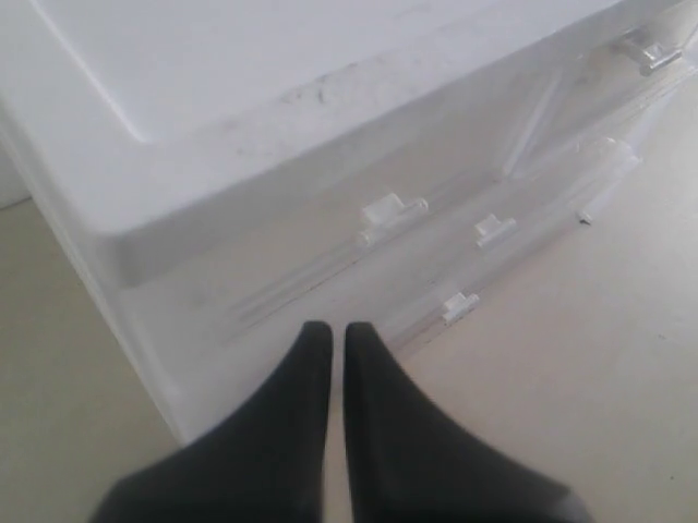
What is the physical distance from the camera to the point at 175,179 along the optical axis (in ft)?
0.38

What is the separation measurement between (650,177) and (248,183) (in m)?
0.45

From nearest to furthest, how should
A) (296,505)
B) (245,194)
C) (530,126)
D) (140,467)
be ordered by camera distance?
1. (296,505)
2. (245,194)
3. (530,126)
4. (140,467)

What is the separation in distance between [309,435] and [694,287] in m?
0.42

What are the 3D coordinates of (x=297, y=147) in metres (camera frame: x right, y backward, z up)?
(-0.011, -0.124, 0.021)

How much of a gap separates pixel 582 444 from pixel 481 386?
66 millimetres

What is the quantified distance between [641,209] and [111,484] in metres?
0.43

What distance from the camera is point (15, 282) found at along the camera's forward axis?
0.37m

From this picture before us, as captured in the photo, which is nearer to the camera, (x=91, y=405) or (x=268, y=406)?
(x=268, y=406)

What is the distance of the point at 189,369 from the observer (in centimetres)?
20.0

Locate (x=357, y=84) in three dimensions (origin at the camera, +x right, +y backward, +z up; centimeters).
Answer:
(0.3, -13.7, 3.9)

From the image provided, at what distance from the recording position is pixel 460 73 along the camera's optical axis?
147 millimetres

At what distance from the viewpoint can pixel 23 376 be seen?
0.33 m

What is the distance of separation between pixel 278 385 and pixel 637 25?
0.611 feet

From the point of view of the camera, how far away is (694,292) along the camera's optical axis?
399mm

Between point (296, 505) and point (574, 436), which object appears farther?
point (574, 436)

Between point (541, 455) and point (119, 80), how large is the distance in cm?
30.6

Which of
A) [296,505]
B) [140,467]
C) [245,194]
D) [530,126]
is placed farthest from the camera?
[140,467]

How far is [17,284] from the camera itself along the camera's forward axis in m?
0.37

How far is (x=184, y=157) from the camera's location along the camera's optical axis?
118 mm

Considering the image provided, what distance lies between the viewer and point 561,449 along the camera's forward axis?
1.069ft

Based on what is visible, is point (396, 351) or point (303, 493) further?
point (396, 351)

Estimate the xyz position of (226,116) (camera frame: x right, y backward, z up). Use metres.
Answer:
(-0.029, -0.127, 0.029)
